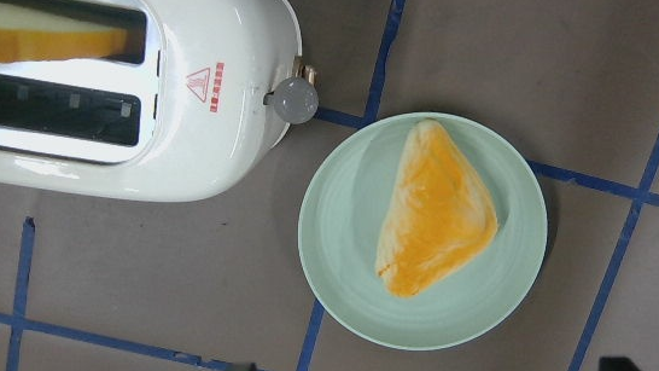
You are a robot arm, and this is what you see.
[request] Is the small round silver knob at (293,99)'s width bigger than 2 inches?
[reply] No
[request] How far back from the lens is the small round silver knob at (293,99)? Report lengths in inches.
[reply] The small round silver knob at (293,99) sits 11.6 inches from the camera.
